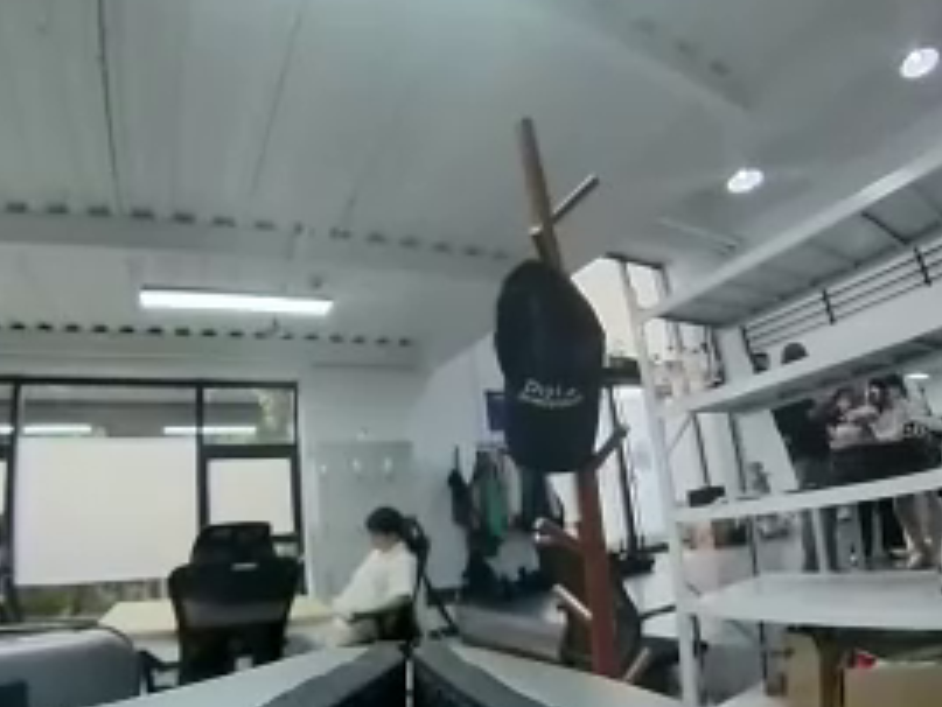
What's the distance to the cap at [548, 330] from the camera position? approximately 0.635 metres
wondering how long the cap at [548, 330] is approximately 0.258 metres
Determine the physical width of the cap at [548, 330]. approximately 0.126 metres
